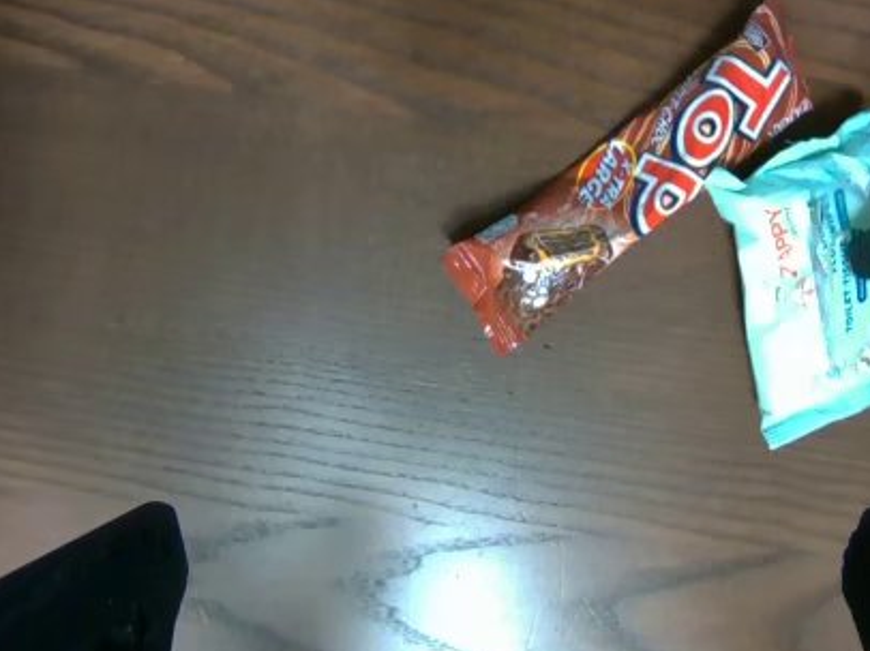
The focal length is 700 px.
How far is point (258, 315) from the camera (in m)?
0.298
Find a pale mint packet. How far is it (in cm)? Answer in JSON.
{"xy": [832, 322], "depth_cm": 29.0}
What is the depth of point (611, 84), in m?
0.299
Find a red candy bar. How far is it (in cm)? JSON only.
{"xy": [532, 258], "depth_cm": 28.2}
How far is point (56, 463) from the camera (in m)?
0.299
